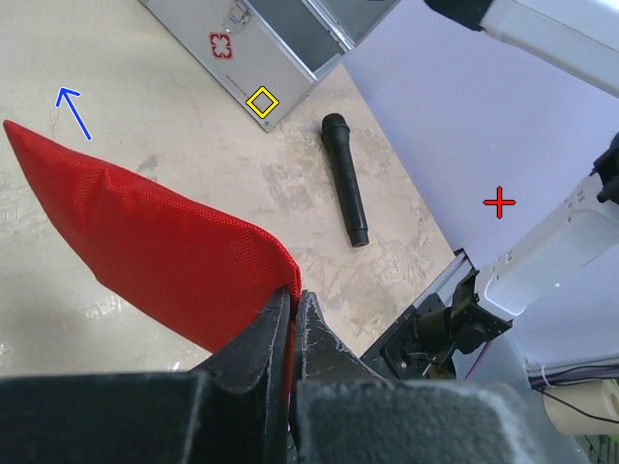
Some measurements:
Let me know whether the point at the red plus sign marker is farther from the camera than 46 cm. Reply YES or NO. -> YES
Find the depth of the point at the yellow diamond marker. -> approximately 53.9 cm
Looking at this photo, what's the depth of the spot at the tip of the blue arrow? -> approximately 38.8 cm
